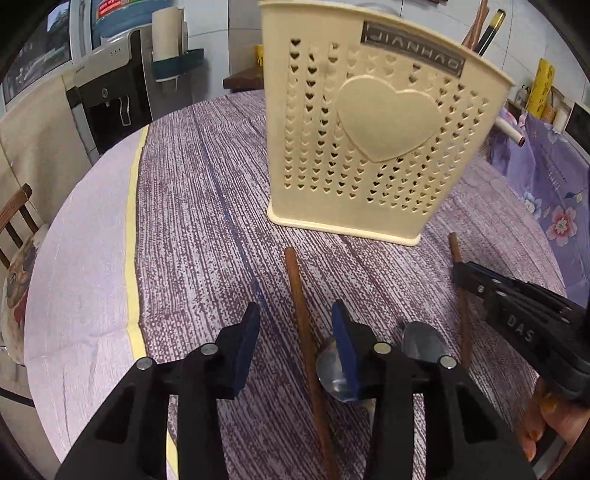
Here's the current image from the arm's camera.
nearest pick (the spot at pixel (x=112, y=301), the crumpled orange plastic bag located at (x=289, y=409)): not visible
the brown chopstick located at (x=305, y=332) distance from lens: 12.2 cm
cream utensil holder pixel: (x=372, y=125)
